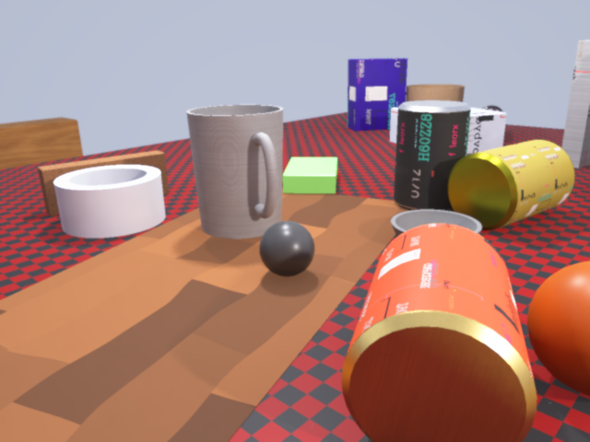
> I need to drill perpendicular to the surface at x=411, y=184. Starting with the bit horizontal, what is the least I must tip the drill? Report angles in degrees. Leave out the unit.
0
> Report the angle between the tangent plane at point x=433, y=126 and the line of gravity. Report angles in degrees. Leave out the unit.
0
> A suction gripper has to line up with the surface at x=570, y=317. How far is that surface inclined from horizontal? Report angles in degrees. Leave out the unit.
63
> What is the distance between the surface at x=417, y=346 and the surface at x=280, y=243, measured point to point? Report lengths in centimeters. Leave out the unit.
19
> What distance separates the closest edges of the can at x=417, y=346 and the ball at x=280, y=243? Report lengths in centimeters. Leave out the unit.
8
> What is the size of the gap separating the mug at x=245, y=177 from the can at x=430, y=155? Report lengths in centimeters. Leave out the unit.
13
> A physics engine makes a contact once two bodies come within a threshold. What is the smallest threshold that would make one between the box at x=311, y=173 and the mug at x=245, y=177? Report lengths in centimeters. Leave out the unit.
8
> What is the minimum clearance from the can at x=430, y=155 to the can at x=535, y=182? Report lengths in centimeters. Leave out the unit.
1
